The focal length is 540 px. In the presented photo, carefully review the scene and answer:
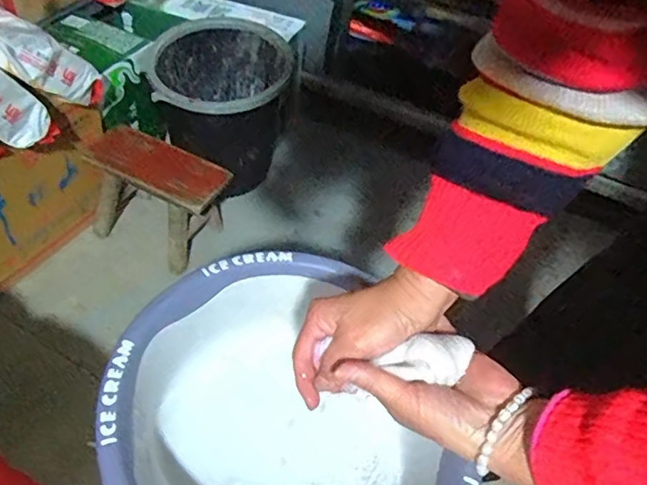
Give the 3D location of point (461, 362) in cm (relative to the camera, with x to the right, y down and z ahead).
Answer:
(9.3, 8.5, 39.0)

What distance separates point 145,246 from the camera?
103.8 centimetres

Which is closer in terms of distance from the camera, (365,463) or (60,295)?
(365,463)

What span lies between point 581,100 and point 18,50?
70.0 cm

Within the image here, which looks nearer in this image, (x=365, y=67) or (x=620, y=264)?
(x=620, y=264)

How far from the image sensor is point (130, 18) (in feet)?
3.679

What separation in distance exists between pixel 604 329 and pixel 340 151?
0.809m

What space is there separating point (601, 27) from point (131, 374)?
0.432 meters

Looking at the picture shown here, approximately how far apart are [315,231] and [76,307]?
1.618 ft

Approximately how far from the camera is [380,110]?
1310 mm

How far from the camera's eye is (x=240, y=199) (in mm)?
1112

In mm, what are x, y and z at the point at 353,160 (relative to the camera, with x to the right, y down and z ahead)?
(58, -180, 1250)

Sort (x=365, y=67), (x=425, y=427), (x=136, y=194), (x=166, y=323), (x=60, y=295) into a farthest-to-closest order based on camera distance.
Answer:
(x=365, y=67)
(x=136, y=194)
(x=60, y=295)
(x=166, y=323)
(x=425, y=427)

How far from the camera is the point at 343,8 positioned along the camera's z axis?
4.328 ft

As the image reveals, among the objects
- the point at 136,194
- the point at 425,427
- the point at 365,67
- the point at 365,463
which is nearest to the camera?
the point at 425,427

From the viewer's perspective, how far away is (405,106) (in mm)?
1309

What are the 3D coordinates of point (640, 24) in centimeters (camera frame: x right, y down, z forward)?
(15.0, -10.4, 30.0)

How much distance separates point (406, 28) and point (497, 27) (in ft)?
3.647

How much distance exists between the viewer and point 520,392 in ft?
1.191

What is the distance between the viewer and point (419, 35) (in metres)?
1.386

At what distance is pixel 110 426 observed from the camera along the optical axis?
0.442 metres

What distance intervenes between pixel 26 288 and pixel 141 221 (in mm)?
256

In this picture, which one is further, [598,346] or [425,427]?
[598,346]
